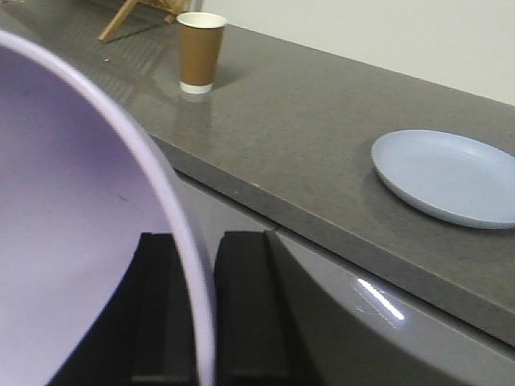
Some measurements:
Prompt: Test: the cup at pixel (201, 29) width greater than 0.14 metres?
Response: Nope.

Prompt: How far back from the lens is the cup at pixel (201, 29) (metres)?
Response: That's 0.819 metres.

Prompt: Tell me the distance from the viewpoint to the plate at pixel (451, 176). (in metres)
Response: The camera is 0.682 metres from the plate at pixel (451, 176).

